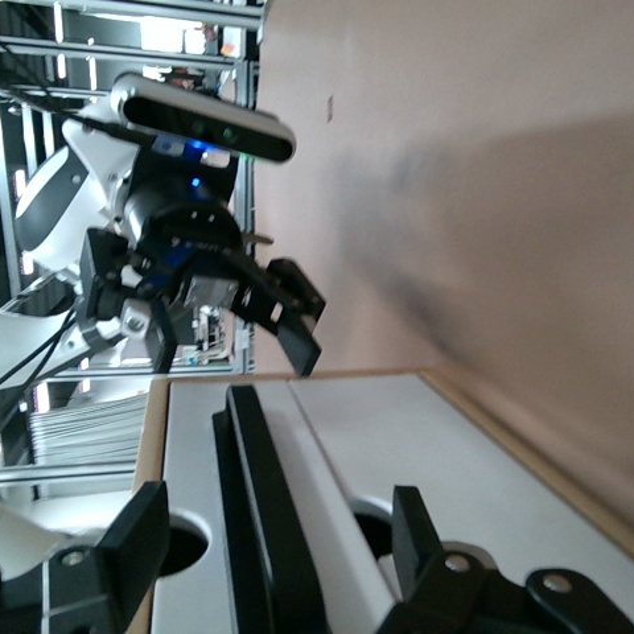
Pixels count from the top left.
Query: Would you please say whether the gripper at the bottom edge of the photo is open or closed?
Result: Open
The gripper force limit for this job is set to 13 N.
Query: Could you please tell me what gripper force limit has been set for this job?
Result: 13 N
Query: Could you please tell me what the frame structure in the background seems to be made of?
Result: Metal, likely aluminium
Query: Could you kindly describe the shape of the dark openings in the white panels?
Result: Round
